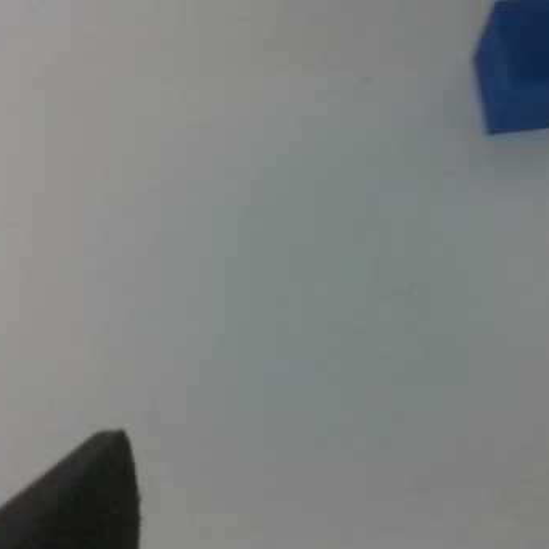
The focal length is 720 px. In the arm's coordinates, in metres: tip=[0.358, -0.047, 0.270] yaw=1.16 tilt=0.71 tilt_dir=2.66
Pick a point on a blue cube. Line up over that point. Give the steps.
Blue cube: pixel (541, 74)
Where the gripper would land: (336, 514)
Gap right in the picture ~ 0.113 m
Gap up in the picture ~ 0.209 m
Picture right, in the arm's axes = (cos(yaw), sin(yaw)) = (cos(1.16), sin(1.16)) = (0.399, 0.917)
Picture up, in the arm's axes = (-sin(yaw), cos(yaw)) = (-0.917, 0.399)
Move = gap right * picture right + gap up * picture up = 0.113 * (0.399, 0.917) + 0.209 * (-0.917, 0.399) = (-0.147, 0.187) m
Goal = tip + move = (0.358, -0.047) + (-0.147, 0.187) = (0.211, 0.140) m
Length of the move = sqrt((-0.147)**2 + 0.187**2) = 0.238 m
Lined up already (within 0.02 m)? 0.238 >= 0.02, so no
